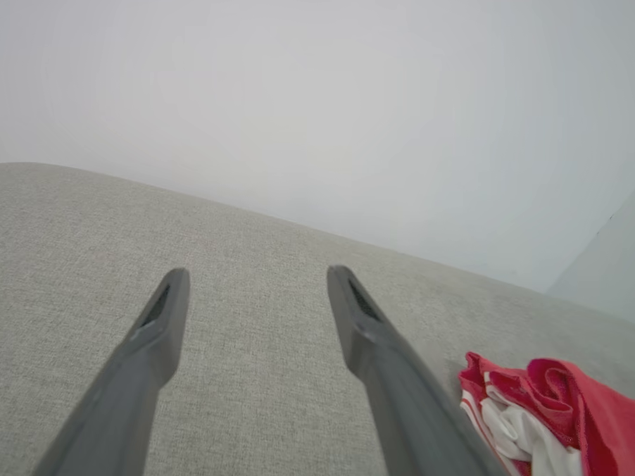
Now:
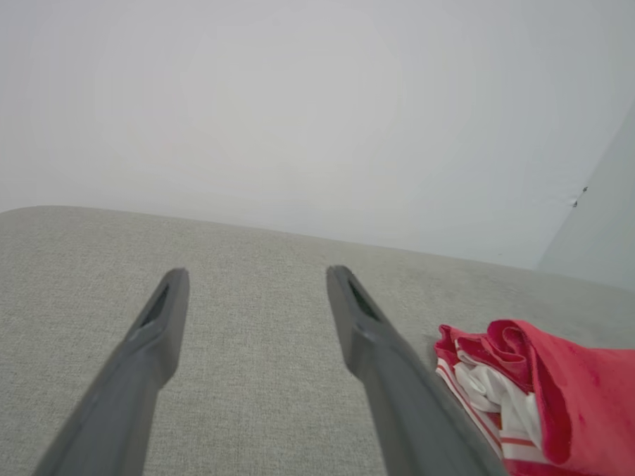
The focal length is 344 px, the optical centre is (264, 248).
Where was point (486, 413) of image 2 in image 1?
[513, 461]
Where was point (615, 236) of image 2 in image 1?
[632, 269]
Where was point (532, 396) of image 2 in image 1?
[577, 454]
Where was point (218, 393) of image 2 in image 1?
[213, 409]
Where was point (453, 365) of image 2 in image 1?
[480, 401]
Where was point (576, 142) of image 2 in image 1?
[612, 167]
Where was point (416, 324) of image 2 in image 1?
[437, 346]
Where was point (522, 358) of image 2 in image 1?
[568, 408]
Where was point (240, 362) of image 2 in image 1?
[241, 371]
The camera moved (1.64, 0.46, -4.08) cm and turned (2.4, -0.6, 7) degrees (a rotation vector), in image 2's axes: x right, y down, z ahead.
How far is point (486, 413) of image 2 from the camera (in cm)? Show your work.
Same point in image 1: (513, 461)
Lens distortion: too large to triangulate
Depth ≈ 25.5 cm
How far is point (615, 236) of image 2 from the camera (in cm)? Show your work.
Same point in image 1: (632, 269)
Lens distortion: too large to triangulate
Depth ≈ 76.0 cm
